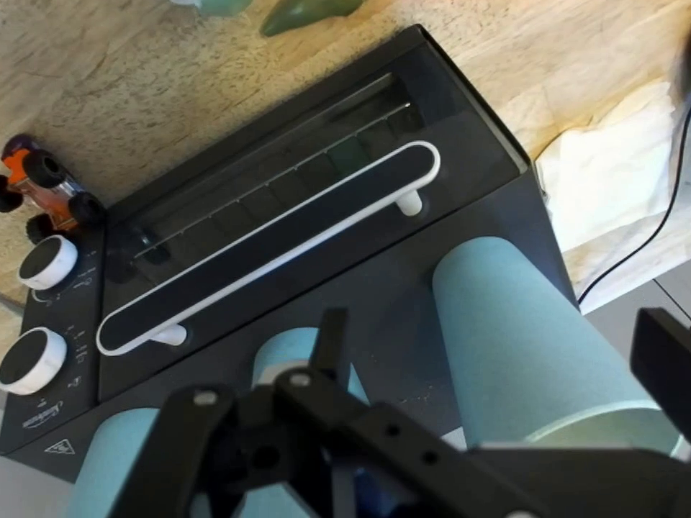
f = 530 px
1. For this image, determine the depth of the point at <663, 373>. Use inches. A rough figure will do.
Roughly 5 in.
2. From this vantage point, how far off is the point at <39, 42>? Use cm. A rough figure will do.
About 38 cm from the camera.
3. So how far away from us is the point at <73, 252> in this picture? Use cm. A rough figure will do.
The point at <73, 252> sits about 41 cm away.
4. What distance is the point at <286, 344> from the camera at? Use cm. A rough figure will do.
Looks like 30 cm.
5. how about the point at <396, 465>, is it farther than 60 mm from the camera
yes
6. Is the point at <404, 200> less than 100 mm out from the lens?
no
